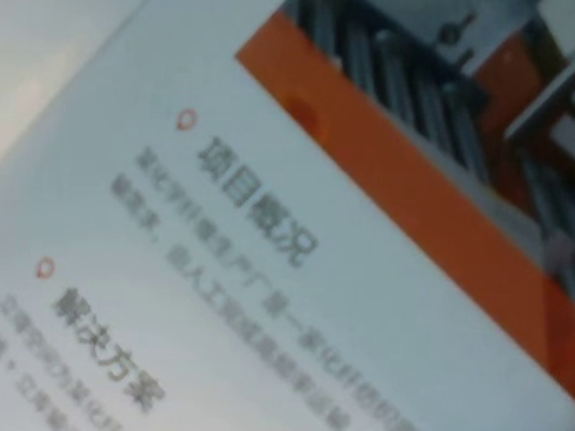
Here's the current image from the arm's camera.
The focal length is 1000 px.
As far as I can tell, the surface at x=304, y=403 is 12cm from the camera.
The real-world distance between the surface at x=304, y=403 and the surface at x=240, y=27 is approximately 5cm.
The distance separating the surface at x=564, y=277 and the surface at x=487, y=253 is roughly 1cm.
The range from the camera to the surface at x=319, y=252 is 12cm.
The distance from the surface at x=319, y=252 to the surface at x=355, y=72 is 2cm.
